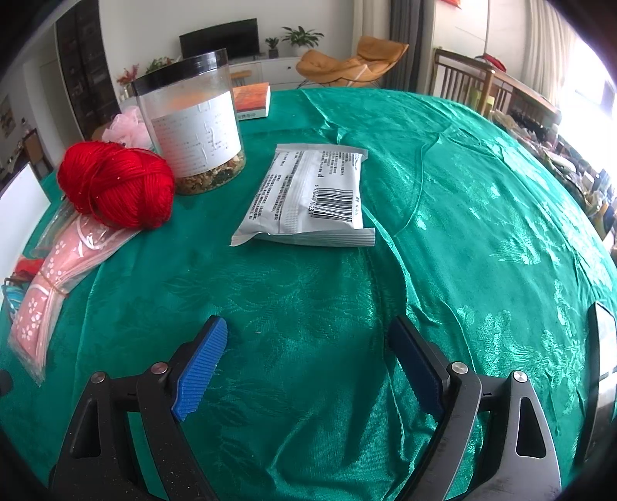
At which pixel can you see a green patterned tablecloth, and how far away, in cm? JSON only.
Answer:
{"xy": [443, 215], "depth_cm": 16.1}

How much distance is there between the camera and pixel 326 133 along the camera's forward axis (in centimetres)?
24.5

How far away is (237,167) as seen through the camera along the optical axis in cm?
19.7

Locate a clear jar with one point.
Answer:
[192, 127]

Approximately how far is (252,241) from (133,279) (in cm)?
9.1

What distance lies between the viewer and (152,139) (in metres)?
0.15

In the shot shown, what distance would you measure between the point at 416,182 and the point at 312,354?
165mm

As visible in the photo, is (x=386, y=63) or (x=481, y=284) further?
(x=386, y=63)

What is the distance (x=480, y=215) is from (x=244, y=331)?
0.20 metres

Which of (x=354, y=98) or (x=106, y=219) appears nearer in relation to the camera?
(x=106, y=219)

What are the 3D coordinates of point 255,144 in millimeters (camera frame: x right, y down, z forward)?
(-55, -121, 236)

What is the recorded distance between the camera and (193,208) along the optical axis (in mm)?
176

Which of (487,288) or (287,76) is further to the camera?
(287,76)

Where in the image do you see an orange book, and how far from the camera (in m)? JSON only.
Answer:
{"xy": [253, 100], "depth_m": 0.289}

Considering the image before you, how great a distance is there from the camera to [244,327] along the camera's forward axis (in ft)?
0.38

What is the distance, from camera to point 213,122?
14.9 centimetres

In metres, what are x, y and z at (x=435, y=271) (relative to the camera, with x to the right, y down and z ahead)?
(0.080, 0.010, 0.131)

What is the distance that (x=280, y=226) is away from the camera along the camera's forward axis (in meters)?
0.14

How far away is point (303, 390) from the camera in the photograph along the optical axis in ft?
0.31

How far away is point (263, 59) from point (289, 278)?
2.79 meters
